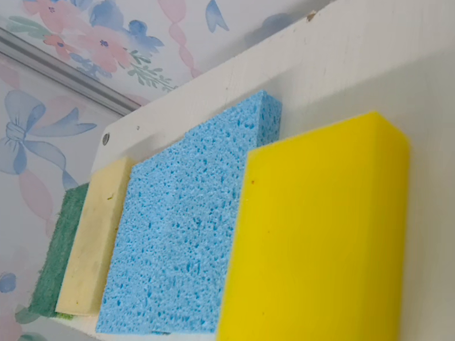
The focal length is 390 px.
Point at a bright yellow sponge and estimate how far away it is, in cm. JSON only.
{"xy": [311, 303], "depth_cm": 13.0}
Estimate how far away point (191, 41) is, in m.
0.616
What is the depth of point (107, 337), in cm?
27.8
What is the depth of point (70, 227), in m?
0.350
